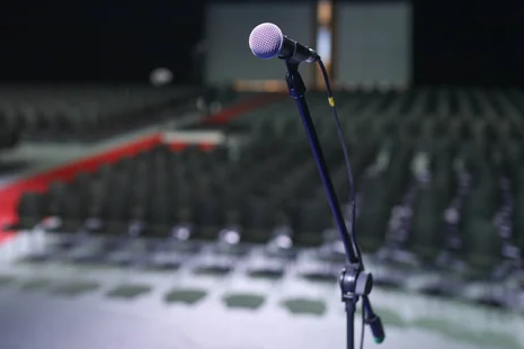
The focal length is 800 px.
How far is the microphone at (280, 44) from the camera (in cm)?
220.2
